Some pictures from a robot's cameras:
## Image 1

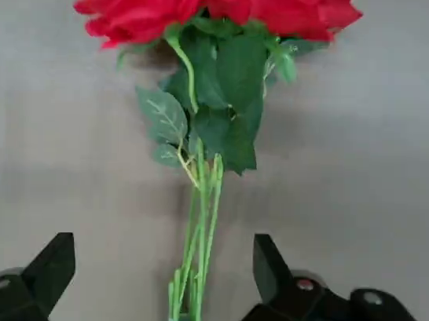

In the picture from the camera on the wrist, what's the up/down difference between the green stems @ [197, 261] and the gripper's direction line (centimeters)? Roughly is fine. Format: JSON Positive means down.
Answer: {"down_cm": 9}
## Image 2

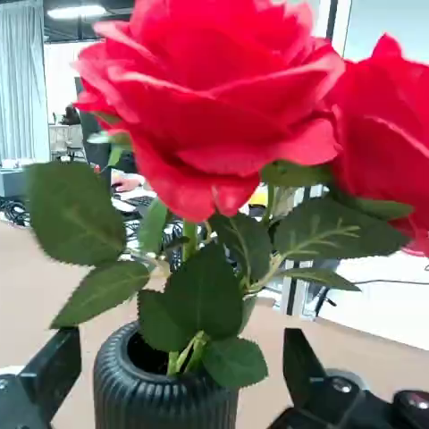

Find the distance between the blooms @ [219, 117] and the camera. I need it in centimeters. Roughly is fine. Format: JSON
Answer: {"answer_cm": 11}
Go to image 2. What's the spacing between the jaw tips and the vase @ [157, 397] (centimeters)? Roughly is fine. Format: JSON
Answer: {"answer_cm": 5}
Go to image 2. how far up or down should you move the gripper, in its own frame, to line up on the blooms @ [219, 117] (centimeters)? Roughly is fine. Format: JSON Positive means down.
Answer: {"down_cm": -9}
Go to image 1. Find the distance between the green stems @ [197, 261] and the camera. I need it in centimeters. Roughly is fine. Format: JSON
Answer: {"answer_cm": 31}
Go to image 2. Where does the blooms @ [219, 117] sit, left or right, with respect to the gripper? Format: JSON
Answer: {"answer": "right"}
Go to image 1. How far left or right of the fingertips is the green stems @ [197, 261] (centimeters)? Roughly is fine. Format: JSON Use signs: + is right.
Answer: {"right_cm": 2}
